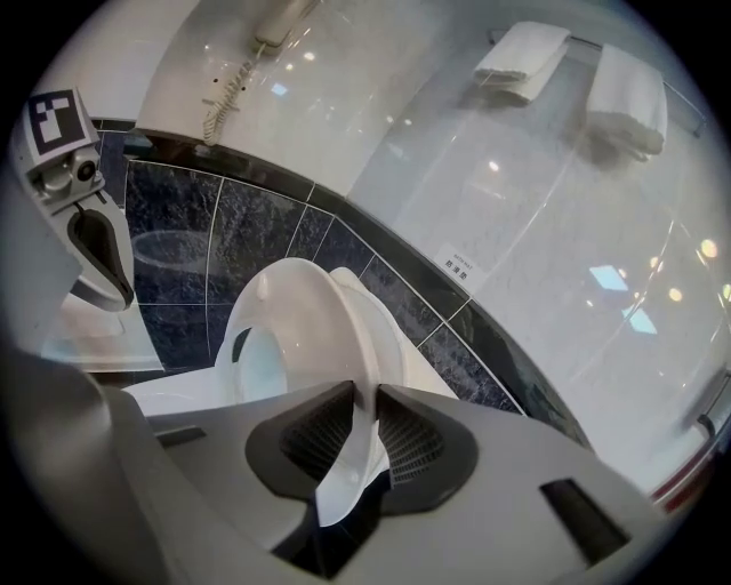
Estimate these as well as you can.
Looking through the camera, the spot at x=266, y=176 is about 333 millimeters away.
The depth at the spot at x=468, y=274 is 283 millimeters.
In camera coordinates, the spot at x=274, y=178 has a depth of 348 millimeters.
